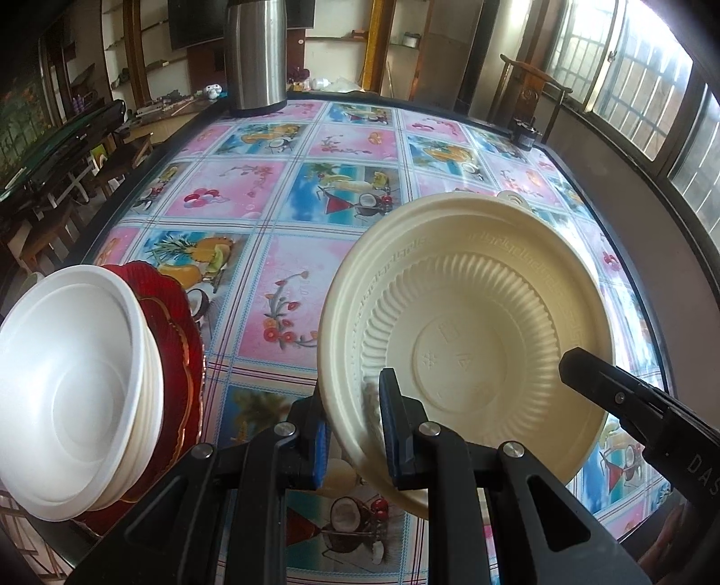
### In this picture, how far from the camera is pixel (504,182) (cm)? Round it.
~37 cm

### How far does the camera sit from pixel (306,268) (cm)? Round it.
~23 cm

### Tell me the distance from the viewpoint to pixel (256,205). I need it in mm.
~272 mm

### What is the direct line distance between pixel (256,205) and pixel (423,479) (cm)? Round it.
~29 cm

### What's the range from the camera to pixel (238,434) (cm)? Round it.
~16 cm

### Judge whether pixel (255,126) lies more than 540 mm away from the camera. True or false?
false

